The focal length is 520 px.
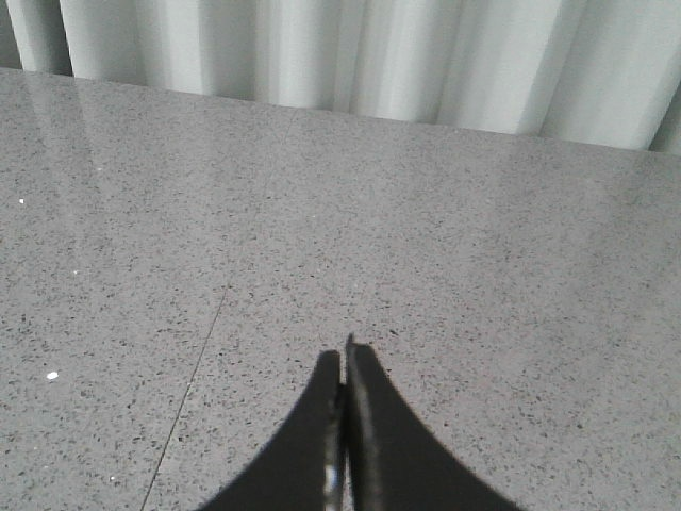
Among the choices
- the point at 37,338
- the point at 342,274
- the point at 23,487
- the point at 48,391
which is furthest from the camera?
the point at 342,274

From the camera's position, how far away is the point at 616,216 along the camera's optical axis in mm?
518

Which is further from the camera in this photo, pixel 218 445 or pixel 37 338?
pixel 37 338

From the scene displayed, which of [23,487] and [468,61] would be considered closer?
[23,487]

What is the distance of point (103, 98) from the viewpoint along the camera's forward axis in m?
0.609

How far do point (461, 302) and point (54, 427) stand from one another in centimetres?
27.4

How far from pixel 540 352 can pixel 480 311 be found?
0.163 ft

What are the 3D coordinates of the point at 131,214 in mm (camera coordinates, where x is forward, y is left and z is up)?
(440, 172, 24)

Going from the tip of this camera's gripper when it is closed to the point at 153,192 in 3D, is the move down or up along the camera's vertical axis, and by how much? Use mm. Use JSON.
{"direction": "up", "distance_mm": 77}

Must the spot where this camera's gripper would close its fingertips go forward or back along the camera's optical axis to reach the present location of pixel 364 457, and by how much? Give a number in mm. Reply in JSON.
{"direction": "back", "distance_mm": 42}

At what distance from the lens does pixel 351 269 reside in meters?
0.412

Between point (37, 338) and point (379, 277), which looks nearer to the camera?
point (37, 338)

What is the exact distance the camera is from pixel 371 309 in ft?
1.246

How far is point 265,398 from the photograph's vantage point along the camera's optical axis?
31.1cm

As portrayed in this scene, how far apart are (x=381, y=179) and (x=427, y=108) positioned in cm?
18.3

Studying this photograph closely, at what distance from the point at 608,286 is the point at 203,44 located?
0.490 metres

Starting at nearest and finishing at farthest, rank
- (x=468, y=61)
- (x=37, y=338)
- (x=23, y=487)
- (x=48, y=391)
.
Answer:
(x=23, y=487)
(x=48, y=391)
(x=37, y=338)
(x=468, y=61)

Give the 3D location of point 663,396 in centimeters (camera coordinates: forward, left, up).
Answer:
(34.3, -21.2, -10.0)

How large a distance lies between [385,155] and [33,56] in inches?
17.64

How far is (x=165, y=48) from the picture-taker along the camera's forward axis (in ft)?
2.083

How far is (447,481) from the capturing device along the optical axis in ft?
0.217

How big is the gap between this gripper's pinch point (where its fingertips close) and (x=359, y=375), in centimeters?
2.0

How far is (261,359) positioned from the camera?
1.094 ft

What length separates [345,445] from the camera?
0.090 meters

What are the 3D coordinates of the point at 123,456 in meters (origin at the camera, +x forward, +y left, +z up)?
(0.275, 0.111, -0.111)

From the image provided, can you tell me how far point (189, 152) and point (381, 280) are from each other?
25.3 centimetres

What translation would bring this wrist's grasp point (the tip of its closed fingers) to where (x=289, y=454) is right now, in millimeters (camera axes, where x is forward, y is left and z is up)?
(-42, 10, 2)
